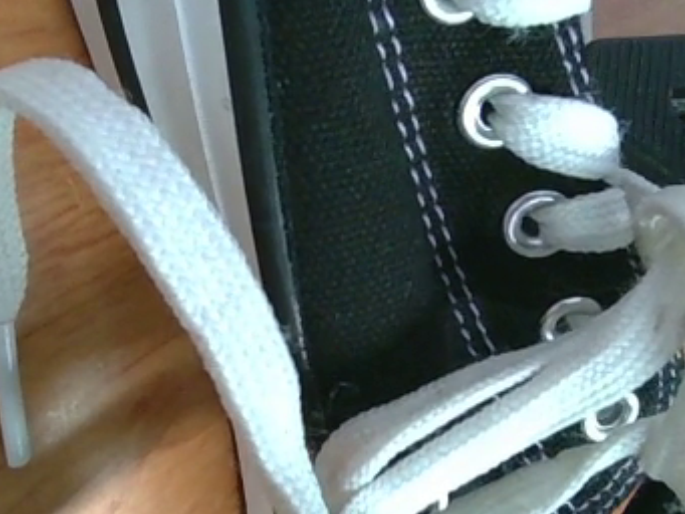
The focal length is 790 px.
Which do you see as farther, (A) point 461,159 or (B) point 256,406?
(A) point 461,159

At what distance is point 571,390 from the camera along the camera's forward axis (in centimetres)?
9.7

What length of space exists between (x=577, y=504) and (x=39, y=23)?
0.103m

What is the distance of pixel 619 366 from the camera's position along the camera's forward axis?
0.098 meters

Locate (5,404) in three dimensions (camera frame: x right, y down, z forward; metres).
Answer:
(-0.041, 0.018, 0.093)

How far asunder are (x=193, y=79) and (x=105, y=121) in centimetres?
1.8

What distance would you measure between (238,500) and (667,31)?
220 millimetres

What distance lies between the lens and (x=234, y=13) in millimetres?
82

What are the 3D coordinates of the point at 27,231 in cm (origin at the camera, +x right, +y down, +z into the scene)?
(-3.8, -0.3, 9.4)

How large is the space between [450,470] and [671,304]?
35mm

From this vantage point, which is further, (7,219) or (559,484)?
(559,484)

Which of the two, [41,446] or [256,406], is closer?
[256,406]

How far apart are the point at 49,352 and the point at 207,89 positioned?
0.129 ft

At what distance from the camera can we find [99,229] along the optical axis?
10.2cm

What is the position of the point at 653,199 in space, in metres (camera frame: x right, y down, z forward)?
(0.039, -0.007, 0.099)

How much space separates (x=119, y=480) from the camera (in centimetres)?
10.8

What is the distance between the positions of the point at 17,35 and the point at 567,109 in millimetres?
66

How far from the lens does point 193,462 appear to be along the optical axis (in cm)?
11.9

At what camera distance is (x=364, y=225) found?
0.308ft

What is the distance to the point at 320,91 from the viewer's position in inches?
3.41

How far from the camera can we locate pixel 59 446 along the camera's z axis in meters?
0.100
